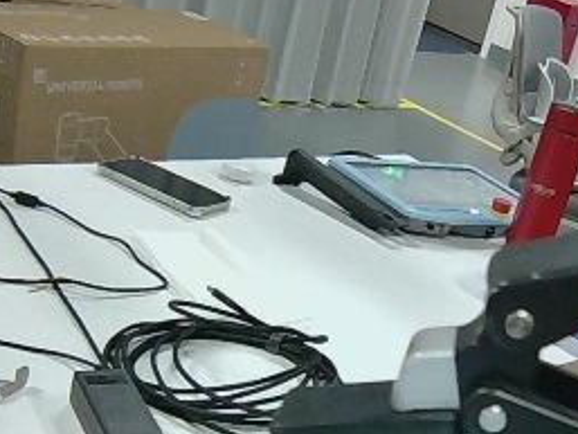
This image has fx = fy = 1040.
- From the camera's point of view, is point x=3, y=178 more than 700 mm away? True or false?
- True
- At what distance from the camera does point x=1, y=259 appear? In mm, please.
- About 1094 mm from the camera.
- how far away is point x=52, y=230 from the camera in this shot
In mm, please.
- That's 1184 mm.
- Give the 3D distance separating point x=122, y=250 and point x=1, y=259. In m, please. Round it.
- Around 0.13 m, point to point.
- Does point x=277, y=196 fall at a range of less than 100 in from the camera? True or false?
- True
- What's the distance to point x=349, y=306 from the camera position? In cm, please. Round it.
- Point x=349, y=306 sits about 116 cm away.
